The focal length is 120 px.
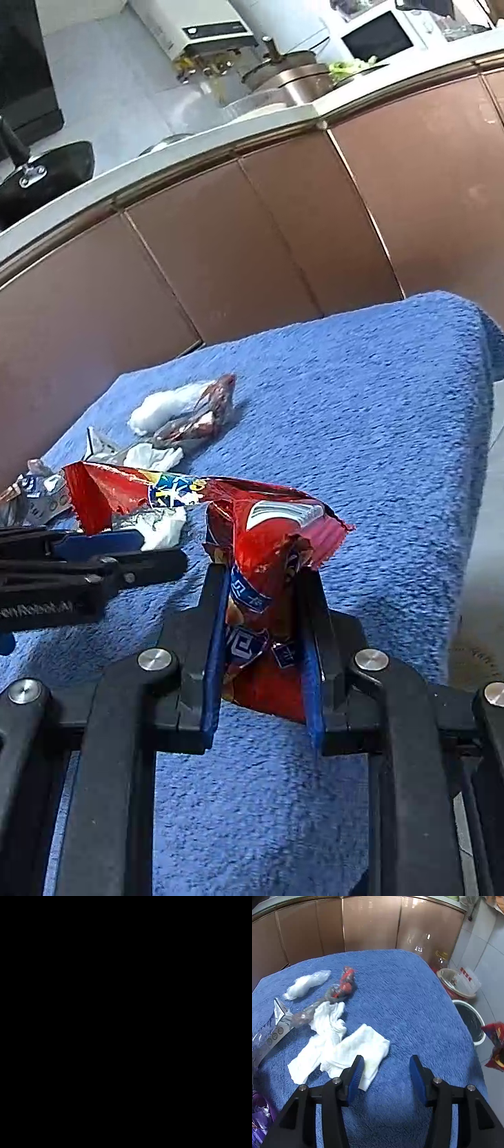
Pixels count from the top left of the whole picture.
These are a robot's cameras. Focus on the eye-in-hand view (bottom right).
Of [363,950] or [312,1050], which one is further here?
[363,950]

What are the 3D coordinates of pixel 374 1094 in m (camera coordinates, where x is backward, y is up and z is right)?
(-0.114, -0.079, -0.006)

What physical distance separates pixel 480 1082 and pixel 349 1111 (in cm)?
18.3

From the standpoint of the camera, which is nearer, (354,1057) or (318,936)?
(354,1057)

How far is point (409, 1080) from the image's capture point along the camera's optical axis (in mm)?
122

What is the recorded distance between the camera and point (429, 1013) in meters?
0.176

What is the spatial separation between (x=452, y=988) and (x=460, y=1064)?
538 millimetres

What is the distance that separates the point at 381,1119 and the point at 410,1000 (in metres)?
0.176

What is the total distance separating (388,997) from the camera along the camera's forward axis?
193mm

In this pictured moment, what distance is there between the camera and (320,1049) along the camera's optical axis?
126mm

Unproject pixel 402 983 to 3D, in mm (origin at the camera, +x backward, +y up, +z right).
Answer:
(-216, 74, 46)

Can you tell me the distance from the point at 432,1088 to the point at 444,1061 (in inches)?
3.26

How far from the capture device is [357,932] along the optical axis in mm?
753

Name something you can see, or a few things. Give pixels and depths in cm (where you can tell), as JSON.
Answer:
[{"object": "silver wrapper", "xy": [278, 1031]}, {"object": "blue towel-covered table", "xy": [408, 1004], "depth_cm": 18.5}, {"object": "clear plastic bag", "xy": [307, 985]}, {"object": "red-and-clear wrapper", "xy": [342, 989]}, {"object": "white tissues", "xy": [342, 1049], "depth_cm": 12.6}]

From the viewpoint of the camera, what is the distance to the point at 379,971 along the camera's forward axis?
236mm

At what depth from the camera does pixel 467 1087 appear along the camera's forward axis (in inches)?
2.22

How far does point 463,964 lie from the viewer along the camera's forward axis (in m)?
0.597

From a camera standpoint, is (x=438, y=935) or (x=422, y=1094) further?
(x=438, y=935)
